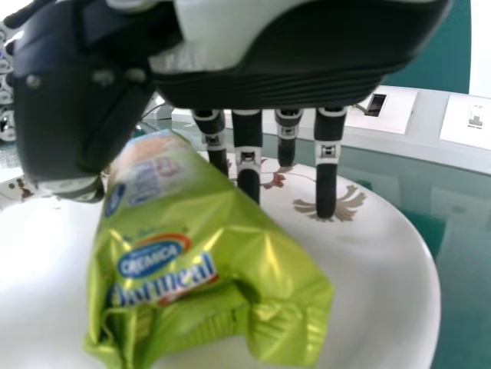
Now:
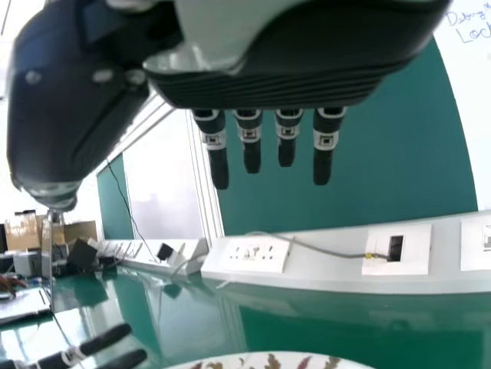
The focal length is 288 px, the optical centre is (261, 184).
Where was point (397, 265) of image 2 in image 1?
[373, 120]
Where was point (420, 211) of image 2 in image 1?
[408, 79]
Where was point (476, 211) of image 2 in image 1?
[466, 93]
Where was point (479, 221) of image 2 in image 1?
[468, 99]
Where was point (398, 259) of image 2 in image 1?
[376, 115]
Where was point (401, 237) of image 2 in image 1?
[384, 96]
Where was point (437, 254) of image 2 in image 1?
[418, 118]
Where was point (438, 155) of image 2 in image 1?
[440, 30]
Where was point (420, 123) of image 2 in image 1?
out of view
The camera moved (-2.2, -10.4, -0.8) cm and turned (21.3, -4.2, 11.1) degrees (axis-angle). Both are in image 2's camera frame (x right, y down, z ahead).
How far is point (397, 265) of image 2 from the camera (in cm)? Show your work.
Match in image 1: (373, 120)
Lens distortion: too large to triangulate
Depth ≈ 41.8 cm
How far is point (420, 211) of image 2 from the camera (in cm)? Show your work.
Match in image 1: (408, 79)
Lens distortion: too large to triangulate
Depth ≈ 46.4 cm
